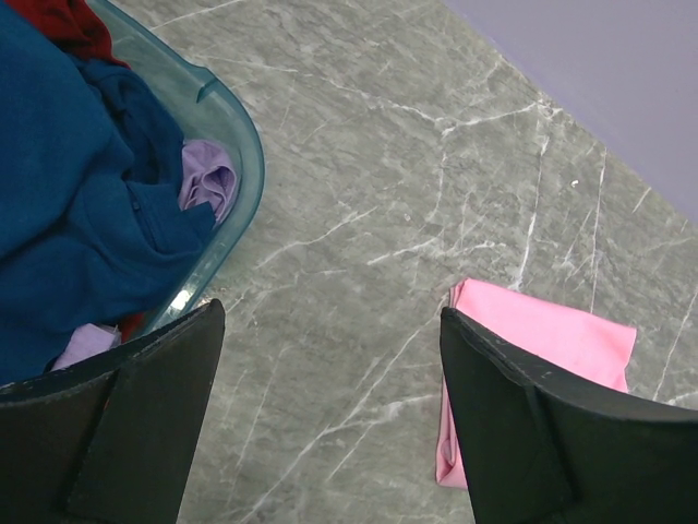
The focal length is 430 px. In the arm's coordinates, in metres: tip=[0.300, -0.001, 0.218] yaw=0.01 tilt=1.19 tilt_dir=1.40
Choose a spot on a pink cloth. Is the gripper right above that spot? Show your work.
Pink cloth: pixel (592, 346)
Going straight down, the gripper lands at: (232, 351)
Gap right in the image ≈ 0.370 m
Gap up in the image ≈ 0.017 m
Image right, in the arm's axes = (cos(yaw), sin(yaw)) = (cos(0.01), sin(0.01)) = (1.000, 0.010)
Image up, in the arm's axes = (-sin(yaw), cos(yaw)) = (-0.010, 1.000)
Move = gap right * image right + gap up * image up = 0.370 * (1.000, 0.010) + 0.017 * (-0.010, 1.000) = (0.370, 0.021) m
Target = tip + move = (0.300, -0.001) + (0.370, 0.021) = (0.670, 0.020) m
Distance to move = sqrt(0.370^2 + 0.021^2) = 0.371 m
Lined up (within 0.02 m)? 0.371 >= 0.02, so no
